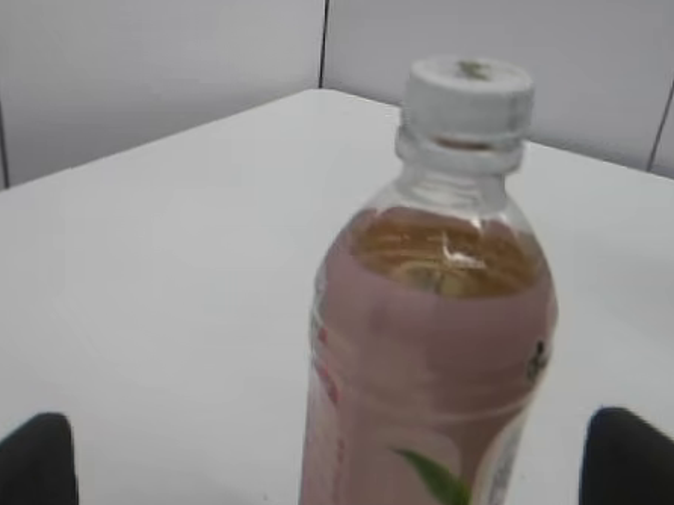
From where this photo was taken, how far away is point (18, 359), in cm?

39.7 centimetres from the camera.

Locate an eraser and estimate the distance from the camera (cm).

The camera can't see the eraser from here.

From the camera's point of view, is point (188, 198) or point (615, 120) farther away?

The more distant is point (615, 120).

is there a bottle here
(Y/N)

Y

